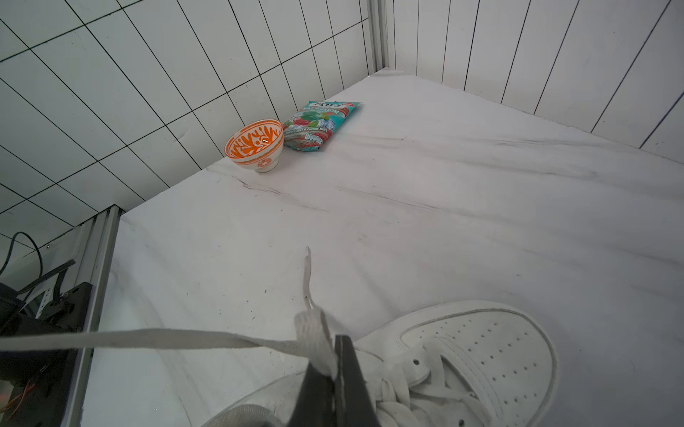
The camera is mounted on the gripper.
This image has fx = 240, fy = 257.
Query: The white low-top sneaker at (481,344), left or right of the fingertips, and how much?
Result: right: 10.3 centimeters
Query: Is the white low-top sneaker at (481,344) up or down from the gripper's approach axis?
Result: down
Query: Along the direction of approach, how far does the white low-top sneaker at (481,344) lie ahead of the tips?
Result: 4.9 centimeters
